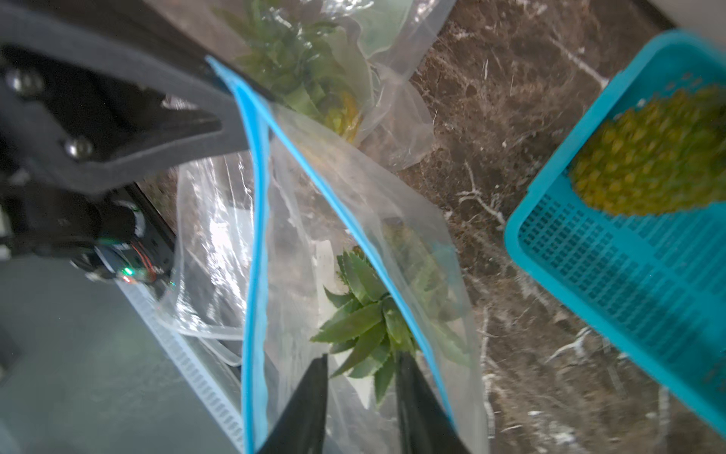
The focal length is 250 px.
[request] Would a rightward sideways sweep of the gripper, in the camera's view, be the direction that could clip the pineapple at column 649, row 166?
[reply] yes
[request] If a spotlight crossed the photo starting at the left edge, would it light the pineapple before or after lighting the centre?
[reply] after
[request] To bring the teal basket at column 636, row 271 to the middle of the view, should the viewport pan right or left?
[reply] right
